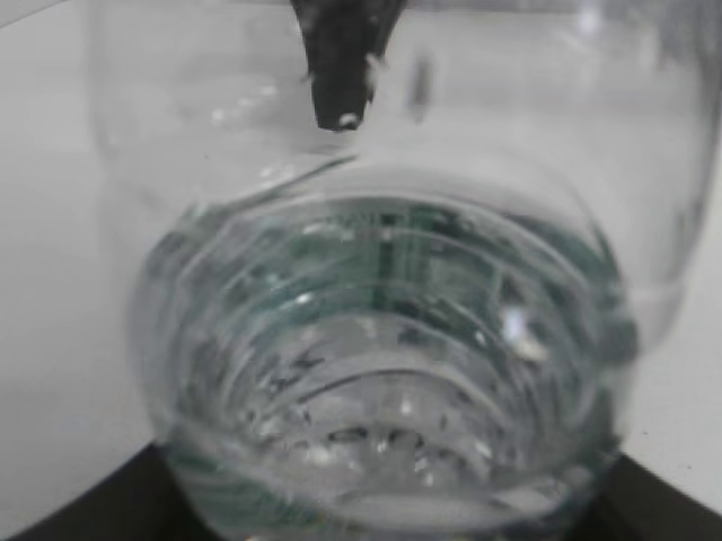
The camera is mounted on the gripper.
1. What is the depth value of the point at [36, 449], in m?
About 0.154 m.
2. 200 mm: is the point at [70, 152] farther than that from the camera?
Yep.
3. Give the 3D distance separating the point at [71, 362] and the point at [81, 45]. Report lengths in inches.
Roughly 12.8 in in a straight line.
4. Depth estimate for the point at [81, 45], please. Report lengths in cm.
Approximately 41.8 cm.
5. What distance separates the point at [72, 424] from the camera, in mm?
It's roughly 162 mm from the lens.
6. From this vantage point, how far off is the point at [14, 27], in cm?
Around 45.6 cm.
